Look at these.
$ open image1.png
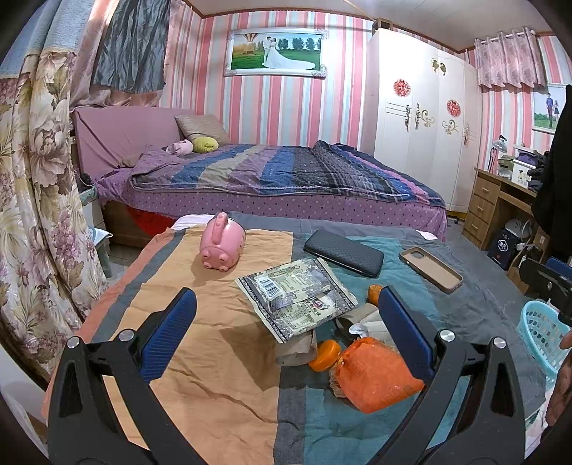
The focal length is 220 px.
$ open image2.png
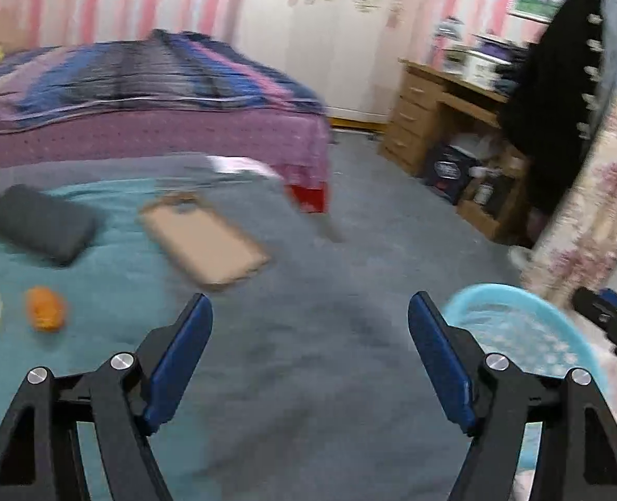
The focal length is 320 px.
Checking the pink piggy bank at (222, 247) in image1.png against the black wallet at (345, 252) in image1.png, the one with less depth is the pink piggy bank.
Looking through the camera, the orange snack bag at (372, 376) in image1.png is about 15.4 cm away.
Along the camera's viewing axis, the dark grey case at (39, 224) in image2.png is 24.7 cm out.
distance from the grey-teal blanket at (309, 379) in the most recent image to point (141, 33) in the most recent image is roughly 279.8 cm
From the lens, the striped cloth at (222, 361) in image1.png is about 20.5 cm away.
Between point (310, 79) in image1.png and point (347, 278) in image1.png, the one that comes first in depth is point (347, 278) in image1.png.
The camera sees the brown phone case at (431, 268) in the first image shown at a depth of 38.2 cm.
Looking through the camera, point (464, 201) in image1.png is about 217.2 cm away.
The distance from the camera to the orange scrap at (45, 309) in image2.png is 18.3 cm.
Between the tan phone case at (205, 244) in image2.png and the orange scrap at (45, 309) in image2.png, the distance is 16.9 cm.
